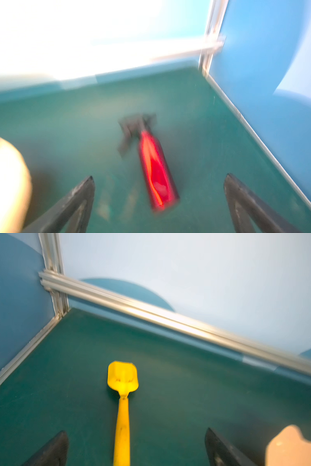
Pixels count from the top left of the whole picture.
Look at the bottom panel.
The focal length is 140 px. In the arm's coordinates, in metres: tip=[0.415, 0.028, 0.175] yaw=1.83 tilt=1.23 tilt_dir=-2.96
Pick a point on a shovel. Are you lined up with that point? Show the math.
Shovel: pixel (122, 376)
Going straight down, the gripper lands at: (112, 461)
Error right in the picture ≈ 0.005 m
Error up in the picture ≈ 0.131 m
Picture right, in the arm's axes = (cos(yaw), sin(yaw)) = (cos(1.83), sin(1.83)) = (-0.256, 0.967)
Picture up, in the arm's axes = (-sin(yaw), cos(yaw)) = (-0.967, -0.256)
Move = error right × picture right + error up × picture up = 0.005 × (-0.256, 0.967) + 0.131 × (-0.967, -0.256) = (-0.128, -0.029) m
New position = tip + move = (0.415, 0.028) + (-0.128, -0.029) = (0.287, -0.001) m
Length of the move = √((-0.128)² + (-0.029)²) = 0.131 m
Lined up (within 0.02 m)? 0.131 ≥ 0.02, so no
